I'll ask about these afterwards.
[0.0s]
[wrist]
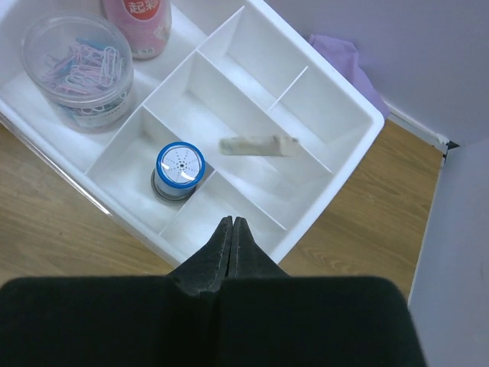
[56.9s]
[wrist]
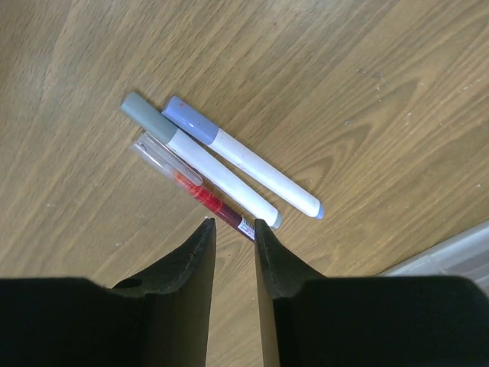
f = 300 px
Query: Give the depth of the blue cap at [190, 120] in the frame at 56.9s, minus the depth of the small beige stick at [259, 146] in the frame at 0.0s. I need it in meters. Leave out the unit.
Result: -0.060
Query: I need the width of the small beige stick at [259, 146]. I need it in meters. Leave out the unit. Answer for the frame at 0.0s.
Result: 0.014
